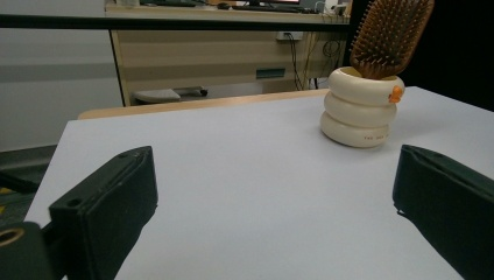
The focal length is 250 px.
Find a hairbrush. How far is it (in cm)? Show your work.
Location: (395, 19)
Edge pixels: (361, 23), (415, 46)
Apparent size = sqrt((415 - 361)^2 + (46 - 23)^2) = 59 px
True size: about 7.9 cm
Distance = focal length * true size / apparent size = 250 * 7.9 / 59 = 33.5 cm
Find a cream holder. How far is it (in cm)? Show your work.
Location: (360, 99)
Edge pixels: (323, 101), (394, 115)
Apparent size = sqrt((394 - 323)^2 + (115 - 101)^2) = 72 px
True size: about 9.7 cm
Distance = focal length * true size / apparent size = 250 * 9.7 / 72 = 33.7 cm
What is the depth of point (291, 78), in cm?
175.2
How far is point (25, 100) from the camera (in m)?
1.156
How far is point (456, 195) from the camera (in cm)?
6.7
